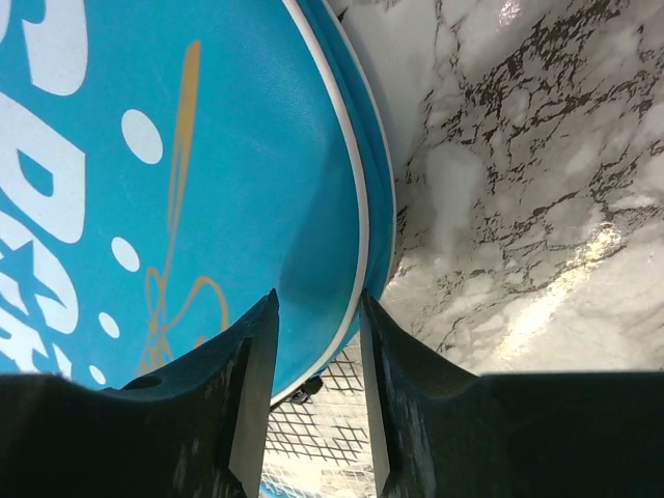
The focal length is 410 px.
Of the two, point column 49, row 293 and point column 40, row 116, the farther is point column 49, row 293.
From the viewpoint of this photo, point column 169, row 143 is 16.7 centimeters away.
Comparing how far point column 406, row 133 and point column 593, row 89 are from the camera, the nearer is point column 593, row 89.
